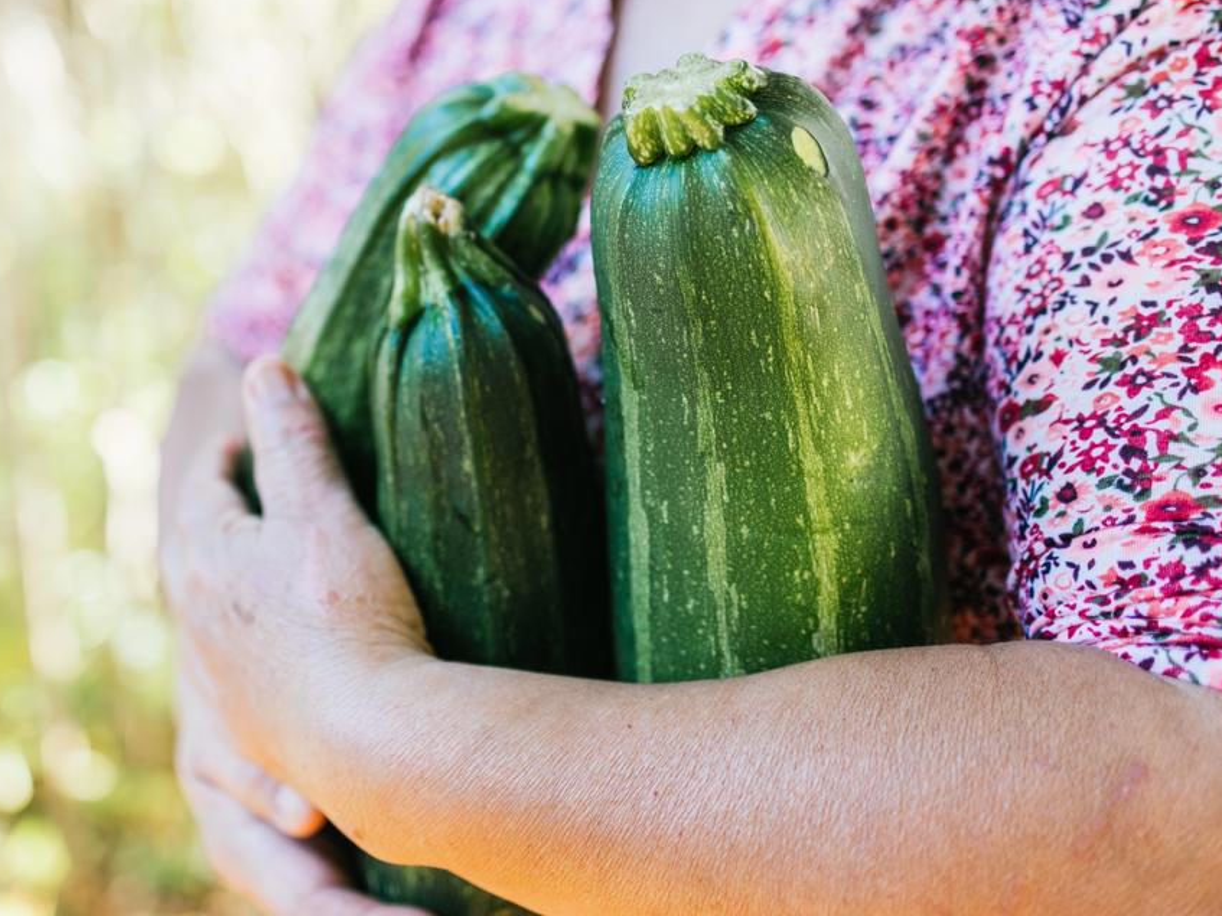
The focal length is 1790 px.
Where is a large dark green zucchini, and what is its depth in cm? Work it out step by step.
Location: (753, 388)
Edges: (710, 61), (787, 659)
Size in the image = √((787 - 710)² + (659 - 61)²) = 603 px
True size ≈ 17.5 cm
Distance = focal length · true size / size in the image = 1790 · 17.5 / 603 = 51.9 cm
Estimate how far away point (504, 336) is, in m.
0.583
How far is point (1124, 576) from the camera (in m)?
0.468
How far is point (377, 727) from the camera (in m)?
0.528
